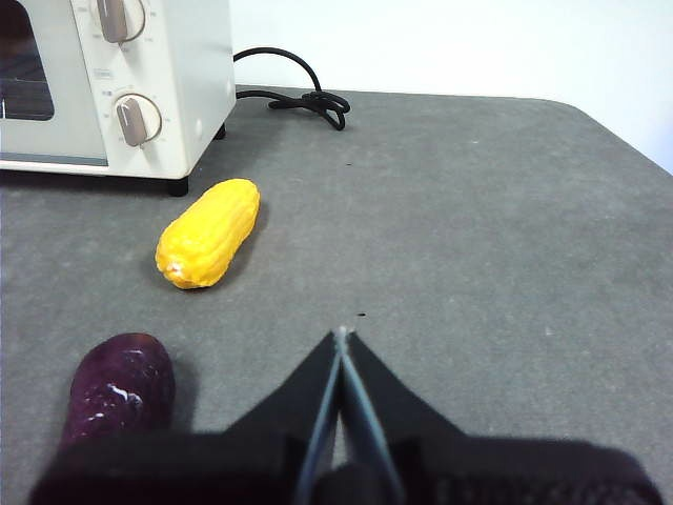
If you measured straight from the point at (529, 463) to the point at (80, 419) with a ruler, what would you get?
190 mm
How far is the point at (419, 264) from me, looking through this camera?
369 mm
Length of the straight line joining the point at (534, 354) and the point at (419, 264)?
108 mm
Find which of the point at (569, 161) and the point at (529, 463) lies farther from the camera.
The point at (569, 161)
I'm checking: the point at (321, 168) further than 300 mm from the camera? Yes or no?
Yes
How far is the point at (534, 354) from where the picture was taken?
298 mm
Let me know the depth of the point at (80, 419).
190 mm
